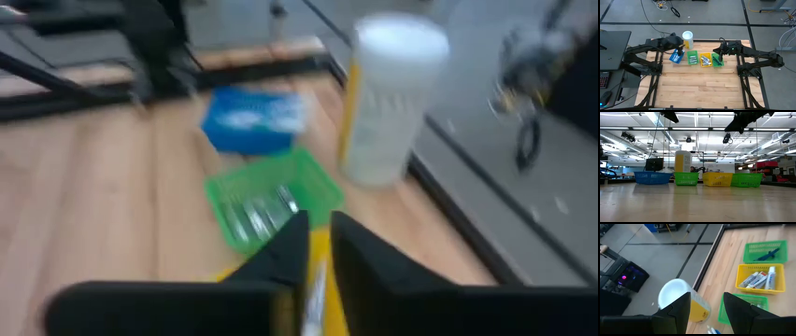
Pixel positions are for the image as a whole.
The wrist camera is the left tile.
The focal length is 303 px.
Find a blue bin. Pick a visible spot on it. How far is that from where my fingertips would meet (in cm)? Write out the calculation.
Where the fingertips would meet: at (325, 220), depth ≈ 10.9 cm
Blue bin: at (224, 135), depth ≈ 47.5 cm
Ahead = object depth - fingertip depth = 47.5 - 10.9 = 36.6 cm
Right of the fingertips ≈ -12.3 cm
Down from the fingertips ≈ -7.1 cm
Straight-line distance = √(ahead² + right² + down²) = √(36.6² + (-12.3)² + (-7.1)²) = 39.3 cm
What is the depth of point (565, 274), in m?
1.232
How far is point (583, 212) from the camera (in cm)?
144.7
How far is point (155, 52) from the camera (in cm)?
56.1
